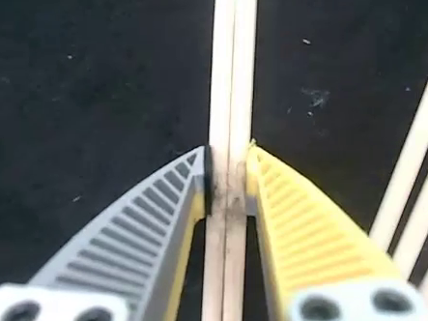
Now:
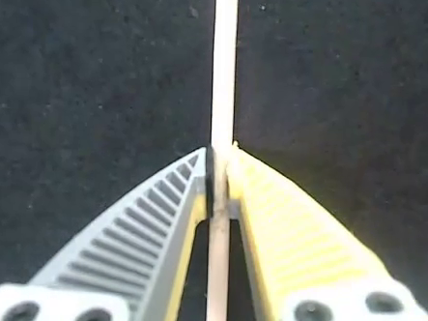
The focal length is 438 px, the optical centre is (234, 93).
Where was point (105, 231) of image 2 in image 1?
on the gripper
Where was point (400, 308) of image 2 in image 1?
on the gripper
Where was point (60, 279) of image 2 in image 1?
on the gripper
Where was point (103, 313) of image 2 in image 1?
on the gripper
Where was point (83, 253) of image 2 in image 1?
on the gripper
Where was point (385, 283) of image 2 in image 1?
on the gripper
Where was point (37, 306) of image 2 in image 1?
on the gripper
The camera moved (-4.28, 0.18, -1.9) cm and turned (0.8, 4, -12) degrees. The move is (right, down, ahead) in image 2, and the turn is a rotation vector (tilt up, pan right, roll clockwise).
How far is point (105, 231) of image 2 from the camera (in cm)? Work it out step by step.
In image 1: it moves with the camera, so can't triangulate
Depth by eye: about 9.5 cm
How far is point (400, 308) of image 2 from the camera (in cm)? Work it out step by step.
In image 1: it moves with the camera, so can't triangulate
Depth by eye: about 7.5 cm
